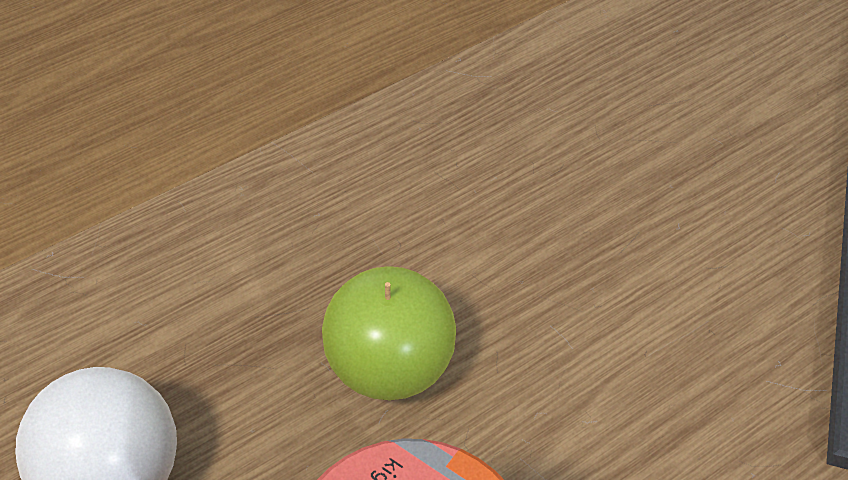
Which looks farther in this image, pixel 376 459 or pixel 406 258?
pixel 406 258

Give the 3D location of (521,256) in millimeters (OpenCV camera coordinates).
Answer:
(52, 9, 566)

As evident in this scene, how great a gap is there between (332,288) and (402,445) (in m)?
0.201

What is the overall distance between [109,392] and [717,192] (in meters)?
0.346

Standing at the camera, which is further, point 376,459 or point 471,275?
point 471,275

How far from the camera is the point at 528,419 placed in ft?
1.659

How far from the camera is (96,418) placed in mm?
431

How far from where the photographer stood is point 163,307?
0.544 metres

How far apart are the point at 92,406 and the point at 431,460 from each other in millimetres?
158

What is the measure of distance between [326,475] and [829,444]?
26.3 cm

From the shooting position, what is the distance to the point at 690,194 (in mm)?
594

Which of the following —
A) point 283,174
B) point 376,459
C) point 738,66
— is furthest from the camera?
point 738,66

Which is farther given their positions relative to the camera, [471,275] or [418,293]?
[471,275]

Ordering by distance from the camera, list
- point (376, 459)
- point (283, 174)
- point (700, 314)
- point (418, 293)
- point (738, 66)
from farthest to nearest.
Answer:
point (738, 66), point (283, 174), point (700, 314), point (418, 293), point (376, 459)

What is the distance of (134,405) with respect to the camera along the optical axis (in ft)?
1.449

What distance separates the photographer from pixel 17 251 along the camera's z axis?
150.0 cm

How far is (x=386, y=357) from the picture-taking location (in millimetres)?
470

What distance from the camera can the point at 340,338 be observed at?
478 millimetres

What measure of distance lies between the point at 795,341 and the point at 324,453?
0.794ft

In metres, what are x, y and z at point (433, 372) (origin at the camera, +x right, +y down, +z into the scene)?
(0.004, 0.061, 0.484)

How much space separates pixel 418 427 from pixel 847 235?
9.94 inches

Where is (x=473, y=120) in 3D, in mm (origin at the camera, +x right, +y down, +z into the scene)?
(29, -71, 629)

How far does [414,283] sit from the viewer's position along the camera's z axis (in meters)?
0.487
